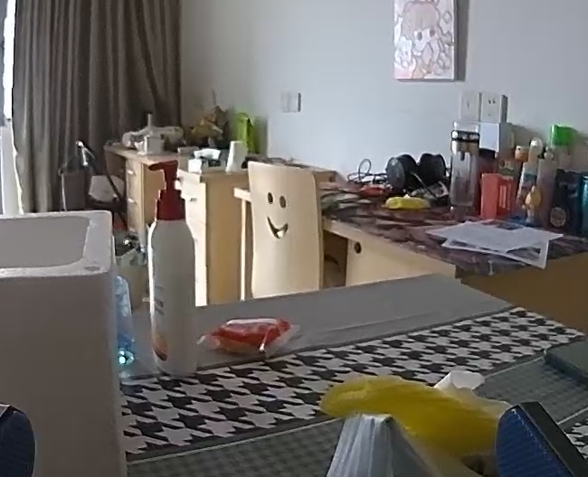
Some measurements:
The spot at [409, 244] is how far from the spot at [147, 56]? [metres] Answer in JSON. -> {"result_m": 3.231}
The spot at [538, 465] is how far from the spot at [250, 113]? [metres] Answer in JSON. -> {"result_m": 2.917}
The spot at [426, 356] is how far from the spot at [585, 171]? [metres] Answer in JSON. -> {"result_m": 0.960}
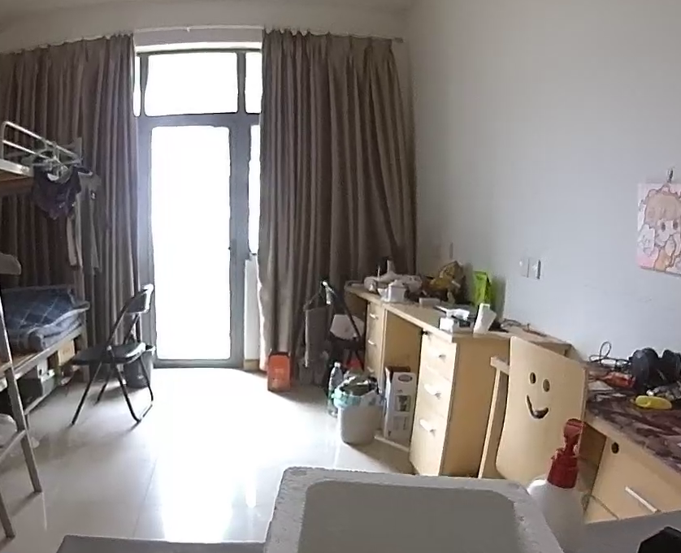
The spot at [297, 123] is how far from the spot at [252, 101]? [metres] Answer in JSON. -> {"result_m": 0.430}
The spot at [297, 96] is how far from the spot at [302, 34]? [metres] Answer in JSON. -> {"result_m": 0.557}
The spot at [239, 198] is how far from the spot at [560, 101]? [metres] Answer in JSON. -> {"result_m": 2.490}
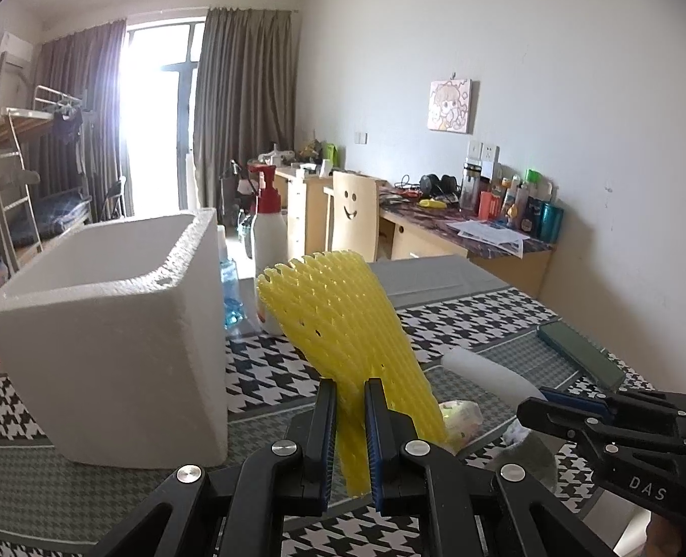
The spot at [234, 115] is how far from the spot at [368, 242]? [metres] Answer in JSON. -> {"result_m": 2.929}
The spot at [526, 145] is how far from the spot at [177, 129]? [metres] Answer in JSON. -> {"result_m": 3.526}
The spot at [508, 230] is how far from the spot at [271, 51]? [metres] Answer in JSON. -> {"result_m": 3.500}
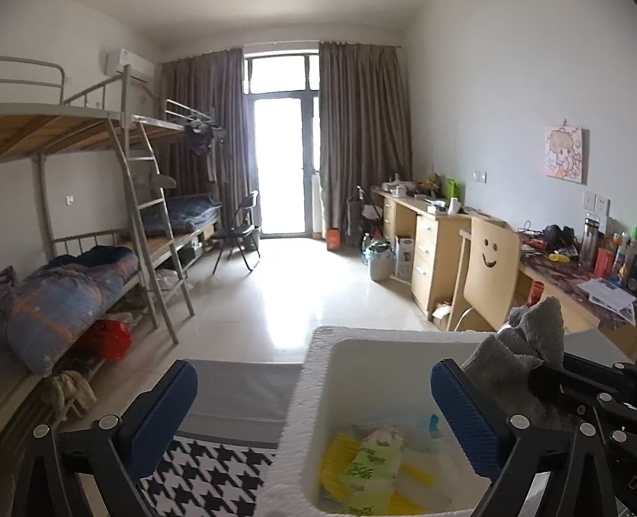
The spot at [484, 307] is how far from the spot at [501, 154]? [metres] Answer in JSON. -> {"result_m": 1.205}
The spot at [434, 469] is how far from the spot at [469, 412]? [metres] Answer in JSON. -> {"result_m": 0.184}
The spot at [418, 296] is how far from the spot at [217, 418]? [metres] Answer in JSON. -> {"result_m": 1.927}
